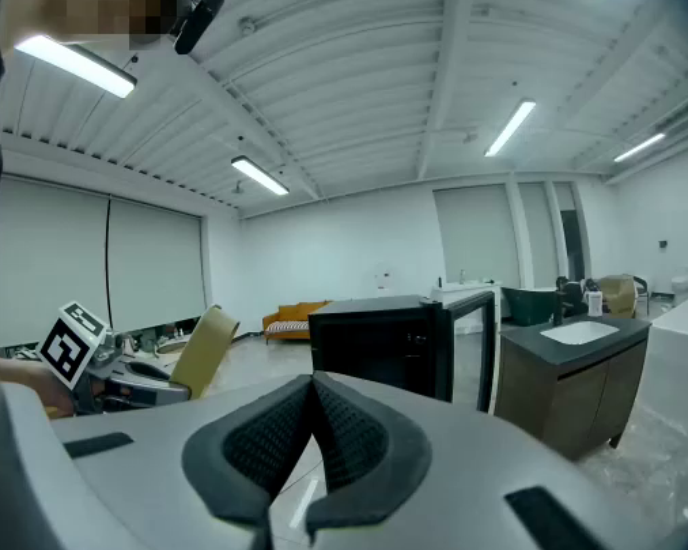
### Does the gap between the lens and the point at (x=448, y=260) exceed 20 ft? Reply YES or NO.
NO

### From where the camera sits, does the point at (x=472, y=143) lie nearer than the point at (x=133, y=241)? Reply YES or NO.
NO

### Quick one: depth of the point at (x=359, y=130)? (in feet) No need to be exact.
7 ft

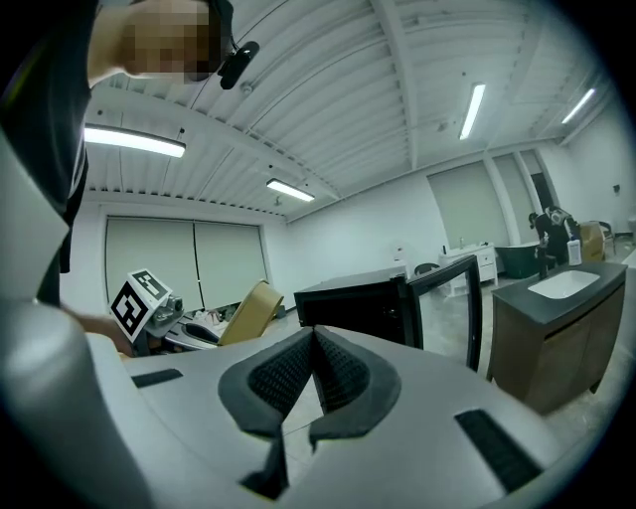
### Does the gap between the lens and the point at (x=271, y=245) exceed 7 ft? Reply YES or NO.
YES

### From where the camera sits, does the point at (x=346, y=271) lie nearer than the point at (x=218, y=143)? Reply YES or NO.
NO

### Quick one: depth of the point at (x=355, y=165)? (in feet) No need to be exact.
9 ft

